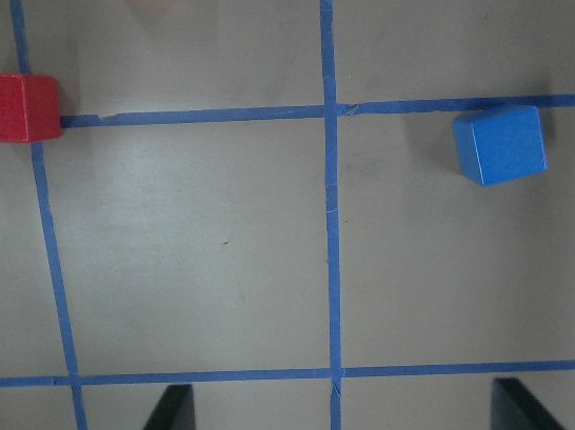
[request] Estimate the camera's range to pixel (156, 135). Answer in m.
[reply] 0.408m
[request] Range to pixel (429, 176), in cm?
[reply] 40.6cm
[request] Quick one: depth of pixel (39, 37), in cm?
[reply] 39.4cm
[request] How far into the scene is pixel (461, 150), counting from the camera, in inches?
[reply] 15.1in
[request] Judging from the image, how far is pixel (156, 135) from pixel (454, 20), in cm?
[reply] 25.5cm
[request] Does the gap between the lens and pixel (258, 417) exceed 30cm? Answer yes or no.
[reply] yes
